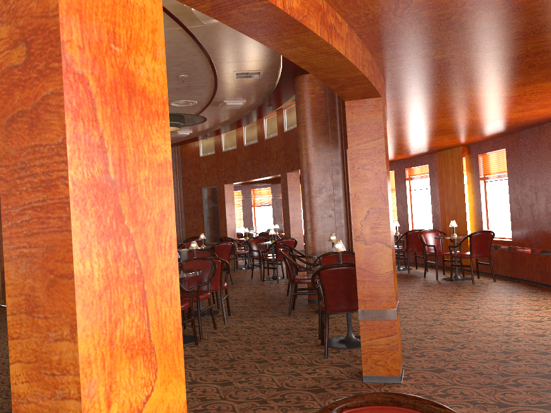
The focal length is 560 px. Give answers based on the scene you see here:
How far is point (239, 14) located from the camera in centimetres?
220

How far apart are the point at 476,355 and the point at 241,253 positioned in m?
8.70

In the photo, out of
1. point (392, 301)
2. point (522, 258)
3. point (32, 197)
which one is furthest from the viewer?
point (522, 258)

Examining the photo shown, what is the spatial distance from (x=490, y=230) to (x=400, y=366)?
5132mm

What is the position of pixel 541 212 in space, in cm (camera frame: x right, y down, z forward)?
(371, 8, 780)

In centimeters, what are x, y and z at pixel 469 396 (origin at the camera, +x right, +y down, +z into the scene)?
(126, 123, 362)

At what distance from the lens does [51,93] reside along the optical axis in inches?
49.9

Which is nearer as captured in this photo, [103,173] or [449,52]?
[103,173]

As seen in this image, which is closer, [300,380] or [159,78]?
[159,78]

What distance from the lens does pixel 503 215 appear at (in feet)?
29.6

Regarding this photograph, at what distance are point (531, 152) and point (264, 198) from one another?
755cm

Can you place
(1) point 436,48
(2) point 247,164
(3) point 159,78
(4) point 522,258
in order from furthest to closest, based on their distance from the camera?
1. (2) point 247,164
2. (4) point 522,258
3. (1) point 436,48
4. (3) point 159,78

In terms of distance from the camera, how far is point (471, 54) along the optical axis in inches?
148

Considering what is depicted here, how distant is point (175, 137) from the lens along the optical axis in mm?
13076

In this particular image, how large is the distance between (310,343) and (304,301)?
2582mm

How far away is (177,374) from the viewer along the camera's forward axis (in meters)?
1.50

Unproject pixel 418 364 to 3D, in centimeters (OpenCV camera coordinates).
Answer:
(113, 125, 442)

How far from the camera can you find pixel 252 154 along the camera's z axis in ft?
40.5

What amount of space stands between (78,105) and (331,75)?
221 centimetres

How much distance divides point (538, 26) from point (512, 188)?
575 centimetres

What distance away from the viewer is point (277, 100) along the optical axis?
9.35 meters

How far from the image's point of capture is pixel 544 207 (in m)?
7.72

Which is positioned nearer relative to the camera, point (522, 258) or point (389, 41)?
point (389, 41)
